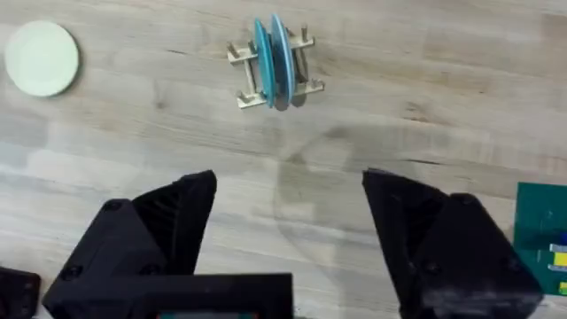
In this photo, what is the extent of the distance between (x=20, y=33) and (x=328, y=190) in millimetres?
529

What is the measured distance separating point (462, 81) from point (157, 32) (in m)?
0.460

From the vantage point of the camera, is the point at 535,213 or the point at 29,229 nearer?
the point at 535,213

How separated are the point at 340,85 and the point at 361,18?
103mm

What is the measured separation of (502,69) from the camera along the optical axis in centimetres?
46.9

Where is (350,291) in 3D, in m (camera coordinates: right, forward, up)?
(0.095, 0.488, -0.207)

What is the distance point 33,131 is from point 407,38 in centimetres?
58.9

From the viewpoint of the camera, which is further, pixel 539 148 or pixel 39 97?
pixel 39 97

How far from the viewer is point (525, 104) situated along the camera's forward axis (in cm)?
46.9

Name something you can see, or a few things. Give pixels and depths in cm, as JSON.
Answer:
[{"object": "teal plates", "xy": [266, 62], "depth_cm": 36.6}, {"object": "rack", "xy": [251, 100], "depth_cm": 47.2}]

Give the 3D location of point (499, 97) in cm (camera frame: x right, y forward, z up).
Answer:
(30.8, 47.1, 8.4)

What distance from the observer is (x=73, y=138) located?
0.502 m

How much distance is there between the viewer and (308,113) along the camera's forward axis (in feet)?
1.589

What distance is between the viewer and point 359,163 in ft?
1.584

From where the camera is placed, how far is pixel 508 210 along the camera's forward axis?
1.555 ft

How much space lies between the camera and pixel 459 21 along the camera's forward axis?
47.1 centimetres

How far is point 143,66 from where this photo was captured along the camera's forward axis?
0.495 meters
